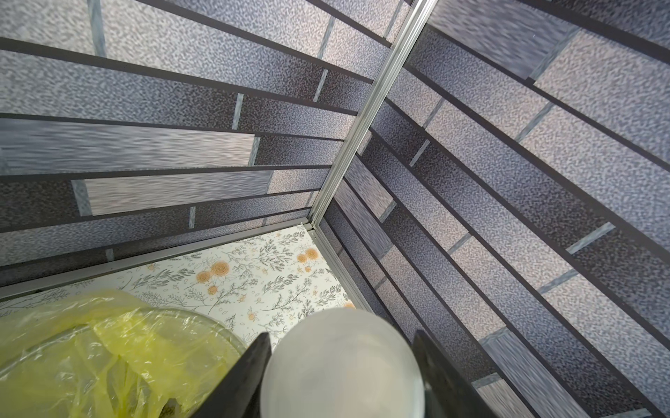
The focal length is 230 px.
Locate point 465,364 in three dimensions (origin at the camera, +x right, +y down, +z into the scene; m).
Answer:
(0.305, 0.353, 0.565)

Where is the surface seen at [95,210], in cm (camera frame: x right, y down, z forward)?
(-44.1, 0.5, 42.7)

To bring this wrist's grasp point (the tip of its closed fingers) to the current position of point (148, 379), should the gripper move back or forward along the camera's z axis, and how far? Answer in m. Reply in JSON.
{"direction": "forward", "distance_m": 0.153}

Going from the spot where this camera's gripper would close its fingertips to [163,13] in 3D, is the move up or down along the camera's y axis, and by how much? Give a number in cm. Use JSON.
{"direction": "up", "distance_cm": 28.9}

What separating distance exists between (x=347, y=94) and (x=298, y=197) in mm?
335

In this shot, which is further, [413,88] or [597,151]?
[413,88]

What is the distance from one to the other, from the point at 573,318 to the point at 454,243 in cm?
22.2

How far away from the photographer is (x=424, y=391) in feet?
0.267

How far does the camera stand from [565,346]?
1.406 feet

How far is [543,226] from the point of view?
42.6 centimetres

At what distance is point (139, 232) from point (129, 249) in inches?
2.15

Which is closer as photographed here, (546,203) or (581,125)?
(581,125)

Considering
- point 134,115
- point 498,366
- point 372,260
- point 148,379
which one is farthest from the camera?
point 372,260

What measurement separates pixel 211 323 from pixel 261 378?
0.218m

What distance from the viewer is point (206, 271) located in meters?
0.567

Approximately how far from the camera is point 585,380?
0.415 m

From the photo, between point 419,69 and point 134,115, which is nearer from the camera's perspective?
point 134,115

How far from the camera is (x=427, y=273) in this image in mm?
601

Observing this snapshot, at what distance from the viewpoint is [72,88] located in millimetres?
306

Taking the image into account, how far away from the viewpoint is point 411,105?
0.575 meters

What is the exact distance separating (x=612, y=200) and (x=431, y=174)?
290 mm

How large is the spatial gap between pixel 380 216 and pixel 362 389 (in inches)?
24.50

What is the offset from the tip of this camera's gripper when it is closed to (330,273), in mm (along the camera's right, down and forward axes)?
(-23, 139, 631)

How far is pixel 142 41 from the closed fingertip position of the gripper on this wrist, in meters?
0.428

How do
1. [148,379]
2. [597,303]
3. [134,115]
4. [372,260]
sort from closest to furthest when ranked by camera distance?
[148,379]
[134,115]
[597,303]
[372,260]

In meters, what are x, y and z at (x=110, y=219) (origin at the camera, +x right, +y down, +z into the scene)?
(-0.440, 0.022, 0.454)

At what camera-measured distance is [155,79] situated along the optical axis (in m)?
0.351
